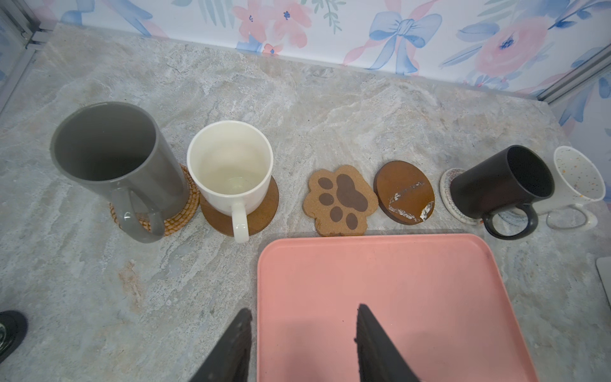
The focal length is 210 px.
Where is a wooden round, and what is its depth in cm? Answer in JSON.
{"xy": [402, 186], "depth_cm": 35.6}
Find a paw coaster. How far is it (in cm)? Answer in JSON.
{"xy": [340, 202], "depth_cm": 33.0}
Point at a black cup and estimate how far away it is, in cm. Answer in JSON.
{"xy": [510, 180], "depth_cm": 30.3}
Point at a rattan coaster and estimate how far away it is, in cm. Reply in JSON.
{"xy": [177, 222], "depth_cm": 27.6}
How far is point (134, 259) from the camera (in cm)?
25.8
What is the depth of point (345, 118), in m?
0.399
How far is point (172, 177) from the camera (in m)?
0.231
